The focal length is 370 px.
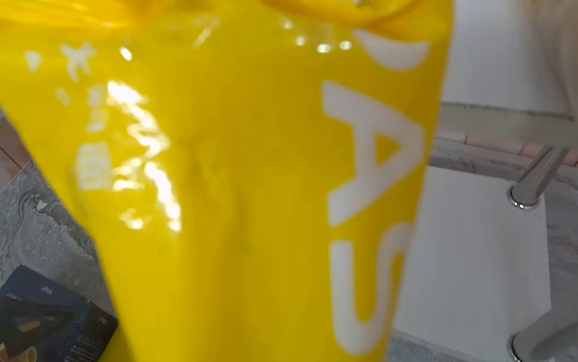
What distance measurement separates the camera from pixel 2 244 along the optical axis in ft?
1.845

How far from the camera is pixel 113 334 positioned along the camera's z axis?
0.443m

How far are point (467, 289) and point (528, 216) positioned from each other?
0.368ft

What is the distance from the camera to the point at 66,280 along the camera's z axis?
0.517m

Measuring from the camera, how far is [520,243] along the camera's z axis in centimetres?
42.3

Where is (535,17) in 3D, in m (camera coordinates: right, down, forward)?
(0.107, -0.068, 0.171)

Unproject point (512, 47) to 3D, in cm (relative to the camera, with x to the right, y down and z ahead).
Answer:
(9.7, -5.6, 17.2)

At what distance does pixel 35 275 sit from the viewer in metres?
0.442

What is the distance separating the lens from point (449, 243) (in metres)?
0.429

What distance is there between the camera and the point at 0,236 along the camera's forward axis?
22.50 inches

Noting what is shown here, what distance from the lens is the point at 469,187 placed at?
467mm

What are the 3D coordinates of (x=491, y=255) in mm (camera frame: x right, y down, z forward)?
(209, 72, 418)

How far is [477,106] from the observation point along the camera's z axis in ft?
0.512
